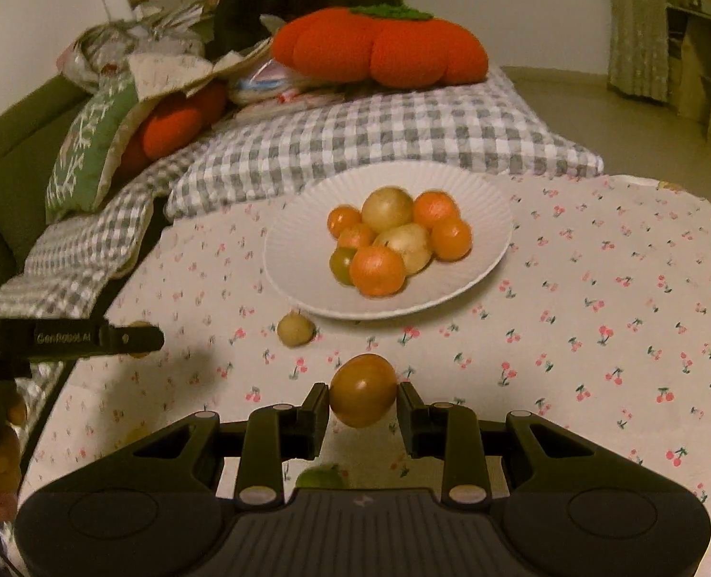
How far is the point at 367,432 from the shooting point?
21.8 cm

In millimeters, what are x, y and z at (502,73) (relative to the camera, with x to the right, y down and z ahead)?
(326, -489, 644)

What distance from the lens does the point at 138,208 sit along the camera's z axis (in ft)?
1.497

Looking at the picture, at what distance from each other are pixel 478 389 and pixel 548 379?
51 millimetres

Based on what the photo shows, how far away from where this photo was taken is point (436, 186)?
0.342 metres

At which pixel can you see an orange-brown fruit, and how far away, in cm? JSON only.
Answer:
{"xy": [364, 398], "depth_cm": 13.4}

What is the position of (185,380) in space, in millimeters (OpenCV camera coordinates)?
(-154, 81, 286)

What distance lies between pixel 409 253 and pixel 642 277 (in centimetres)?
21.6

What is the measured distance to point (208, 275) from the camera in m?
0.386

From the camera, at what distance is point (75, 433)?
268mm

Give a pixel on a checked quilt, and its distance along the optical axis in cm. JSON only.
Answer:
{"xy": [389, 128], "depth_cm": 41.2}

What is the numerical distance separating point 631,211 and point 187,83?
0.714m

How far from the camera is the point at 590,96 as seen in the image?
4.925ft

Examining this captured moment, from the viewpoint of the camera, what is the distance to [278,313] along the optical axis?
1.036 ft

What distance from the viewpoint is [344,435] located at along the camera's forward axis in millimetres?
219

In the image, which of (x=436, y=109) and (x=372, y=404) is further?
(x=436, y=109)

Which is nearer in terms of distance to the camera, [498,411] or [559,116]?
[498,411]

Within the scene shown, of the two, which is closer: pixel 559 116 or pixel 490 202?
pixel 490 202

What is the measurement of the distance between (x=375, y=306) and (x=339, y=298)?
1.24 inches
